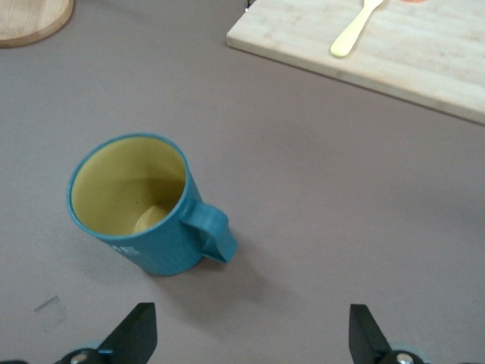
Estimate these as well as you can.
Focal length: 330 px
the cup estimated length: 117 mm.
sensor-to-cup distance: 280 mm.
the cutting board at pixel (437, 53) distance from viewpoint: 385 mm.
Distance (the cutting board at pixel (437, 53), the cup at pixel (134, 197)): 372 mm.
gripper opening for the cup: 67 mm.
